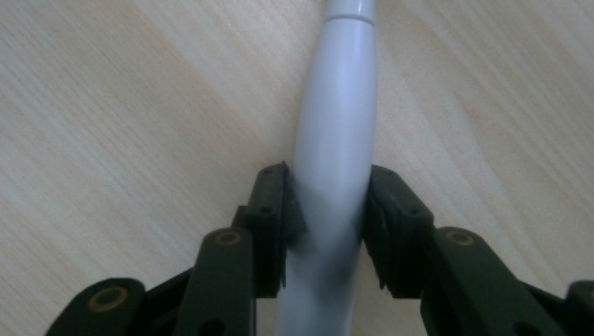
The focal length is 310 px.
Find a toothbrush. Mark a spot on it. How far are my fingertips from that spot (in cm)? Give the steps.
Where the fingertips would meet: pixel (320, 185), depth: about 11.2 cm
Toothbrush: pixel (336, 122), depth: about 8.0 cm
Forward = object depth - fingertip depth = 8.0 - 11.2 = -3.2 cm
Right of the fingertips: about 0.2 cm
Down from the fingertips: about -1.8 cm
Total distance = sqrt(forward^2 + right^2 + down^2) = sqrt((-3.2)^2 + 0.2^2 + (-1.8)^2) = 3.7 cm
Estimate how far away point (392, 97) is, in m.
0.112
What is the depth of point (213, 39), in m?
0.108
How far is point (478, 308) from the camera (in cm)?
4.9
